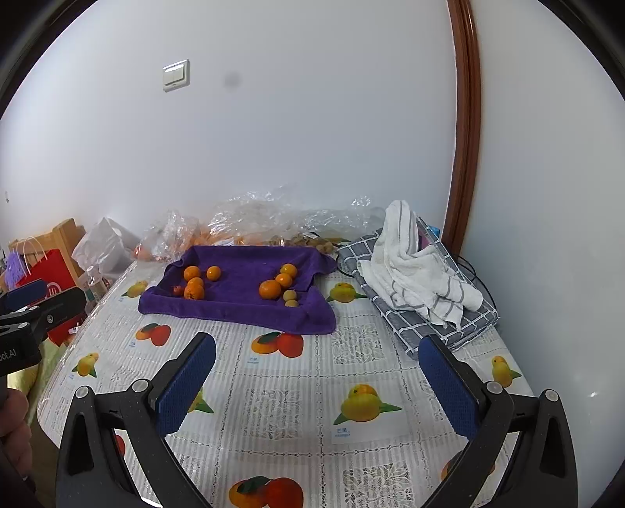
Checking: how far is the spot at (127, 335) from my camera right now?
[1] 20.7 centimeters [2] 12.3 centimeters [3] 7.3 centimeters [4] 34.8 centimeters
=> [4] 34.8 centimeters
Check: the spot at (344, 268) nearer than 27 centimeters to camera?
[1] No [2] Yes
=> [1] No
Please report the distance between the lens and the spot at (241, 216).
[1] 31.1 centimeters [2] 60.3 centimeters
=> [2] 60.3 centimeters
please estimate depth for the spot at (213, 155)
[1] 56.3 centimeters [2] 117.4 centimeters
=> [1] 56.3 centimeters
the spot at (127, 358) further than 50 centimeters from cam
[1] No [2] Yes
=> [1] No
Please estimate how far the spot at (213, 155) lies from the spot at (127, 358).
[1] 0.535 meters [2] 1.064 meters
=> [1] 0.535 meters
